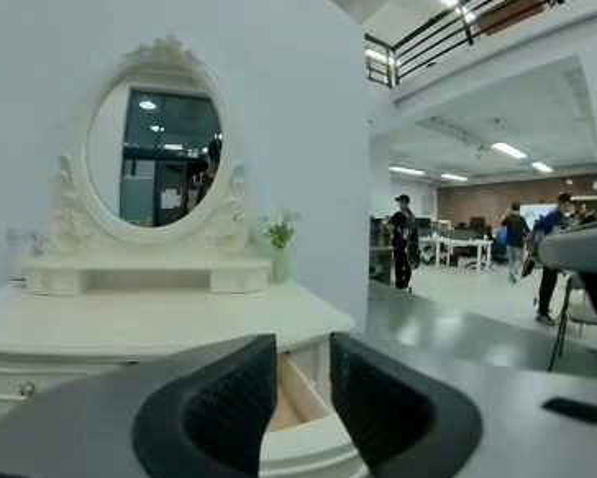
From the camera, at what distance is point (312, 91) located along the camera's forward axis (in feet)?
3.089

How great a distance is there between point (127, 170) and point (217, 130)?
33.9cm

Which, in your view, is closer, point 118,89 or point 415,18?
point 118,89

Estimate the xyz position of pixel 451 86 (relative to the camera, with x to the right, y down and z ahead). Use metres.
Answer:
(1.787, -1.727, 2.240)

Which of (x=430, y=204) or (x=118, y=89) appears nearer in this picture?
(x=118, y=89)

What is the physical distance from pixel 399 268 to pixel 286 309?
3401mm

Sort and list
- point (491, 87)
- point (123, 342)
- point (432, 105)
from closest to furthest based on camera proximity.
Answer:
point (123, 342)
point (491, 87)
point (432, 105)

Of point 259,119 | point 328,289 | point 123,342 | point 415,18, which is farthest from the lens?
point 415,18

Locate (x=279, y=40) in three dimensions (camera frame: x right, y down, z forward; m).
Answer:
(-0.083, -0.844, 0.852)

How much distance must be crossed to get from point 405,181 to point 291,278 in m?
4.852

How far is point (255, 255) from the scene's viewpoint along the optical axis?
2.831 feet

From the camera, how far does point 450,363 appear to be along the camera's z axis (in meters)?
0.065

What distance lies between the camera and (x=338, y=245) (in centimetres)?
105.4

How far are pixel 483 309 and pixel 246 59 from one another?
3202mm

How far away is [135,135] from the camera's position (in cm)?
69.6

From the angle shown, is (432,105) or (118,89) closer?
(118,89)

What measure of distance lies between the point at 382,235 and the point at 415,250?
584mm

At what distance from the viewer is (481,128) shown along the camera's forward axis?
3.309 metres

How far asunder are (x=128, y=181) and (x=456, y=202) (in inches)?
264.36

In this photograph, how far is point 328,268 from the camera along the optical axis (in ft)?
3.405

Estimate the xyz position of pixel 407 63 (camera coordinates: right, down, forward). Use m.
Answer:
(1.581, -2.490, 2.829)

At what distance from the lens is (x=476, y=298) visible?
9.237 feet

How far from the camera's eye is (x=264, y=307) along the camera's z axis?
2.073 feet
